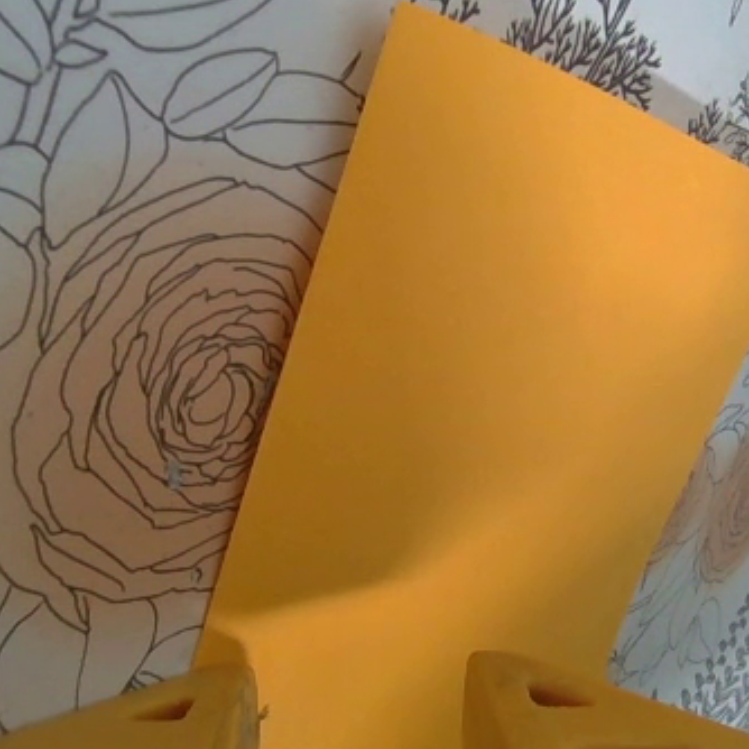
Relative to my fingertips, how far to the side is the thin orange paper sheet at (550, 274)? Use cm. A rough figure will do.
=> Right: 2 cm.
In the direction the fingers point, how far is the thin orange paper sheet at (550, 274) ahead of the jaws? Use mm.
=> 24 mm.
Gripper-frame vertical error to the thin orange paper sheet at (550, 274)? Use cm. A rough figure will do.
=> Up: 4 cm.
